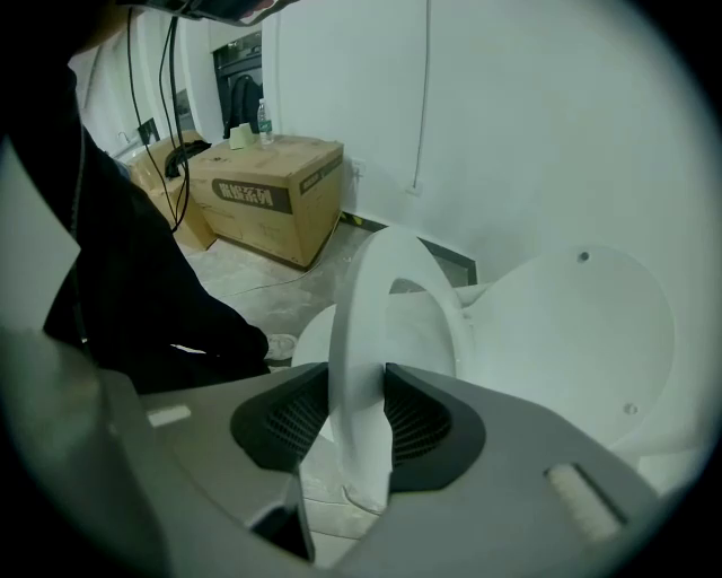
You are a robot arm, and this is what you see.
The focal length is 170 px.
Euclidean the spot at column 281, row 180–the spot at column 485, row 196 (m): 0.931
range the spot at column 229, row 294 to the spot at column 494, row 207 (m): 1.479
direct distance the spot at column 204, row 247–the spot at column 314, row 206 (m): 0.825
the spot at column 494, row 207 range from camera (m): 0.721
